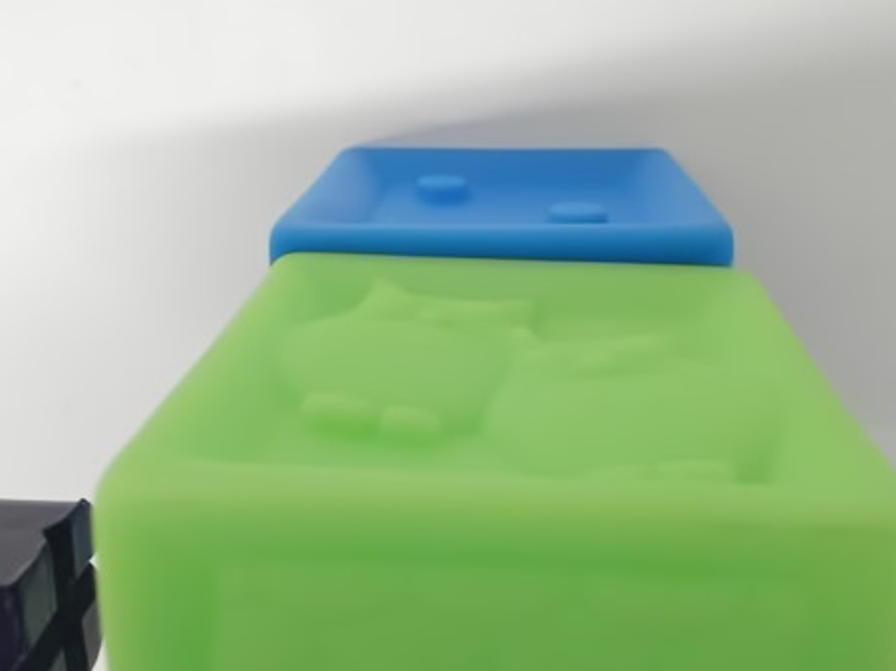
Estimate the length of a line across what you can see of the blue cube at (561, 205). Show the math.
Physical span: about 5.1 cm
Endpoints: (299, 202), (714, 207)
Apparent span = sqrt((714 - 299)^2 + (207 - 202)^2) = 415 px
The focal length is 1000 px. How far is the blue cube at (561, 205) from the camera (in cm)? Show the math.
Distance = focal length * physical span / apparent span = 1000 * 5.1 / 415 = 12.3 cm
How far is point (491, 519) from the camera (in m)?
0.07
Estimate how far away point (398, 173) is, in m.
0.15
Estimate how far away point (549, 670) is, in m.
0.07
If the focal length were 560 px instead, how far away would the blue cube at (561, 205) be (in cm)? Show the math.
Distance = focal length * physical span / apparent span = 560 * 5.1 / 415 = 6.9 cm
